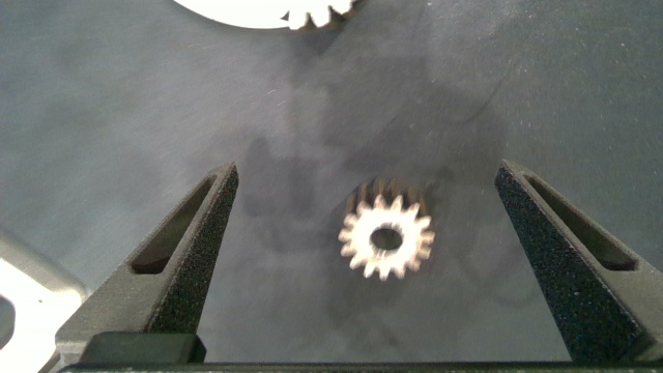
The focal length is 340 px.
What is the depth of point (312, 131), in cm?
16.1
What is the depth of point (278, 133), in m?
0.164
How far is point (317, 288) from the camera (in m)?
0.197
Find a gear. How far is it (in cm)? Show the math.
Position in the image: (397, 221)
Edge pixels: (345, 217), (430, 253)
Apparent size = √((430 - 345)² + (253 - 217)²) = 92 px
True size ≈ 4.1 cm
Distance = focal length × true size / apparent size = 340 × 4.1 / 92 = 15.2 cm
